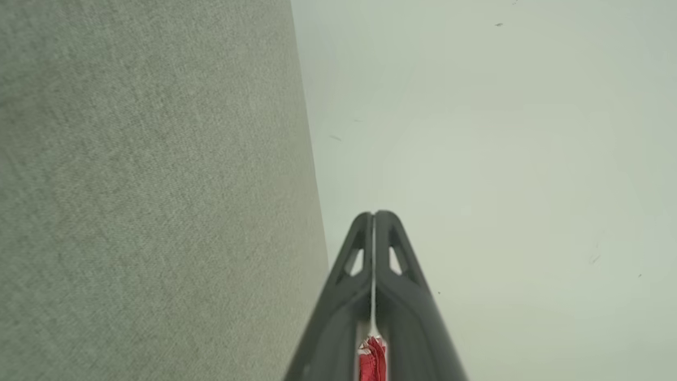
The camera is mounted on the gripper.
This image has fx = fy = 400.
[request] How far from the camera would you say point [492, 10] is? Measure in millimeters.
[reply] That's 538mm.
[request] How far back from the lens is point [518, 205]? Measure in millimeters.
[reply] I'd say 678mm.
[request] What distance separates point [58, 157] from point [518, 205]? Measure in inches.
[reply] Estimated: 26.7in.
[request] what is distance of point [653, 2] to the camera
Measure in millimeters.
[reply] Looks like 490mm.
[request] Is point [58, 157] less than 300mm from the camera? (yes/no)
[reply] Yes.
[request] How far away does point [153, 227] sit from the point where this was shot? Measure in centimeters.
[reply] 19.8cm from the camera.
